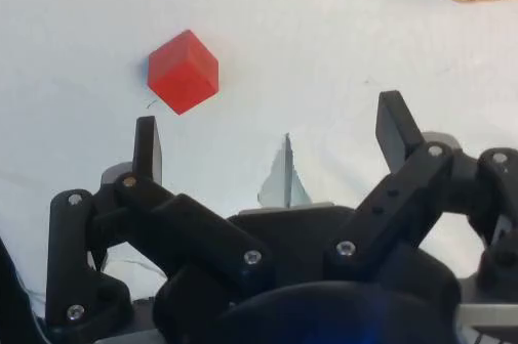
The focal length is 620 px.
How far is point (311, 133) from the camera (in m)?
0.69
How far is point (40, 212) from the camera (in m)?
0.80
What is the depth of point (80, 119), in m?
0.69
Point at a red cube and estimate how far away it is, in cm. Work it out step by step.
Location: (184, 71)
Opposite edges: (163, 45), (202, 101)
Span in the image = sqrt((202 - 163)^2 + (101 - 45)^2) = 68 px
Real span ≈ 6.6 cm
Depth = focal length * real span / span in the image = 620 * 6.6 / 68 = 60.2 cm
